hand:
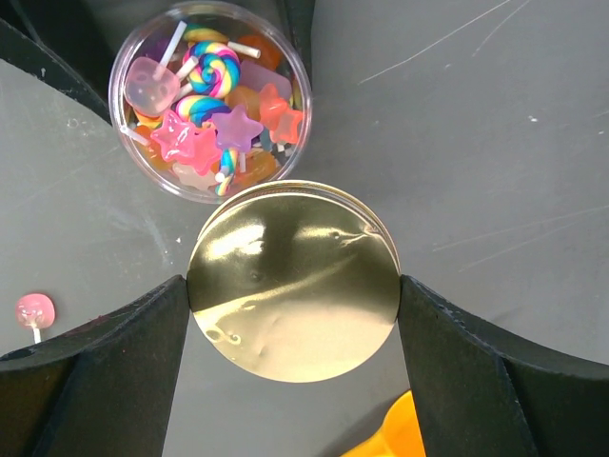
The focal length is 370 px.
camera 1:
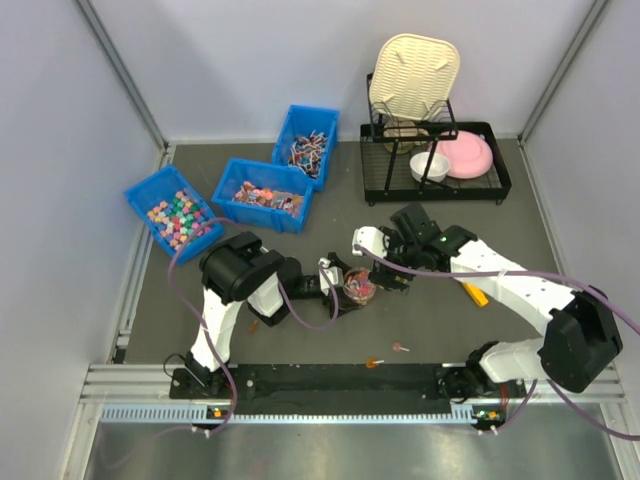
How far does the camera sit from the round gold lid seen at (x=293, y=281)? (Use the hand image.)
Estimated at 13.6 cm.
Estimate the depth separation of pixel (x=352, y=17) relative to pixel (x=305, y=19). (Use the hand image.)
Pixel (x=352, y=17) sits 4.9 cm further back.
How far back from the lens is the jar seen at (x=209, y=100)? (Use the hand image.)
Roughly 15.9 cm from the viewpoint.
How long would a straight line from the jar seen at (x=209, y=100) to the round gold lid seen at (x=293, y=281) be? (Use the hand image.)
Roughly 8.6 cm.
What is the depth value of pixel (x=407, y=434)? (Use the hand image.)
It's about 27.1 cm away.
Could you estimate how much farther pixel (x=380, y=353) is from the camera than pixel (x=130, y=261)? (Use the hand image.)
Just about 5.0 cm.
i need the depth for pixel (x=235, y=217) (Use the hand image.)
Roughly 13.1 cm.
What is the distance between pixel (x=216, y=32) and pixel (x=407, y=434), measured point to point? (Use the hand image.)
Somewhere around 28.4 cm.
